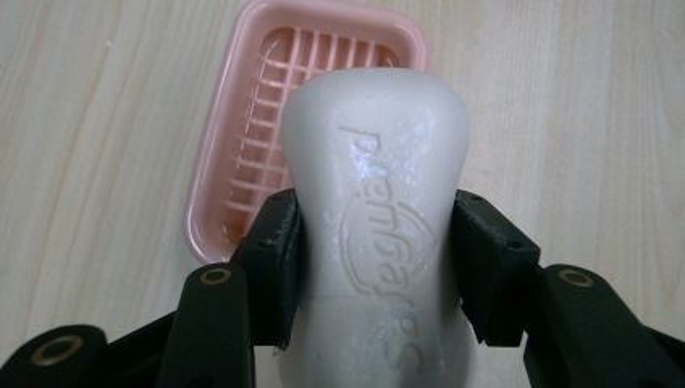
Of the spot at pixel (354,25) and the spot at pixel (441,253), the one in front from the camera's view is the spot at pixel (441,253).
Of the spot at pixel (247,156) and the spot at pixel (445,44), the one in front from the camera's view is the spot at pixel (247,156).
distance from the spot at pixel (121,238) to the spot at pixel (262,47) is roughly 11.3 centimetres
The spot at pixel (121,238) lies at roughly 16.7 centimetres from the camera.
The vector from the spot at pixel (247,156) to the spot at pixel (445,44) has a length of 11.7 centimetres.
The distance from the spot at pixel (441,253) to the spot at pixel (354,25) is 11.8 centimetres.
